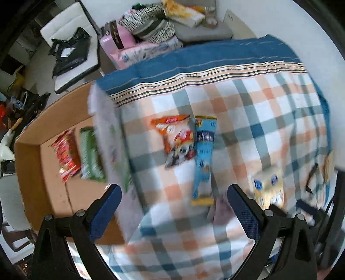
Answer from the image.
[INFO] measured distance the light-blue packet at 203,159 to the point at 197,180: 0.039 m
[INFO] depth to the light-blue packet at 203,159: 0.231 m
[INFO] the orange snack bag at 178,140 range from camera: 0.204 m
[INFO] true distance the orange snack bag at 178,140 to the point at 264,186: 0.190 m
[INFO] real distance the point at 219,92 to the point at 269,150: 0.170 m
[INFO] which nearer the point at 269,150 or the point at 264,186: the point at 264,186
